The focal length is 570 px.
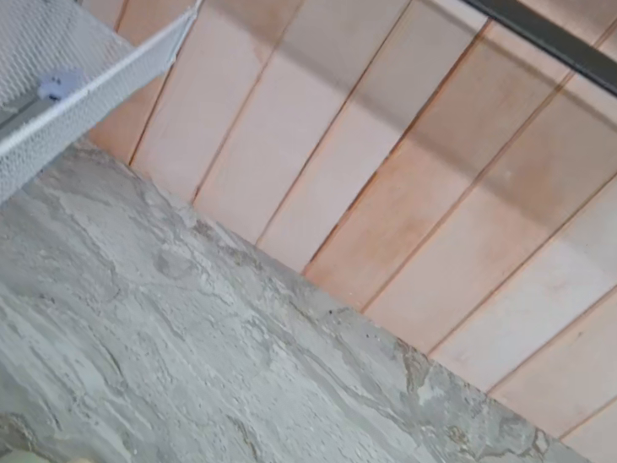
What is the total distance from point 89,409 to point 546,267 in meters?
0.381

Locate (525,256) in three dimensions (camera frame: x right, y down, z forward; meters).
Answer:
(0.168, 0.020, 0.516)

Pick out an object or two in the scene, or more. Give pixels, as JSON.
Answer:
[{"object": "flat grey strip", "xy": [2, 131]}]

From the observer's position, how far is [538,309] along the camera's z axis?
0.536 m

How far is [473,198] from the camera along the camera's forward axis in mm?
497

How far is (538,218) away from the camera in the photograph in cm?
50.0

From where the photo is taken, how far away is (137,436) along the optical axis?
32.4cm

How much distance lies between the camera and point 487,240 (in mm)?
513

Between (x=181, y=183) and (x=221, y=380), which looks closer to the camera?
(x=221, y=380)

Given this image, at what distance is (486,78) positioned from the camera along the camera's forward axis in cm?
45.5

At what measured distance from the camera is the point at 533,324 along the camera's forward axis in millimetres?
543

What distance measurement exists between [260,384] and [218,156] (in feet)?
0.632

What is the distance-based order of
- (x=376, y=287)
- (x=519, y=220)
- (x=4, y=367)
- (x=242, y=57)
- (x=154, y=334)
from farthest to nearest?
(x=376, y=287)
(x=519, y=220)
(x=242, y=57)
(x=154, y=334)
(x=4, y=367)

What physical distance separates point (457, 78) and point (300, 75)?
114 millimetres

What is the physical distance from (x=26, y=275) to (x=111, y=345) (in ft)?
0.241

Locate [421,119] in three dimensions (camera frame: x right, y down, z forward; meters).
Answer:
(0.081, -0.080, 0.472)

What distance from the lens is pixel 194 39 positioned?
45.6cm

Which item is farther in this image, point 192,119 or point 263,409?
point 192,119
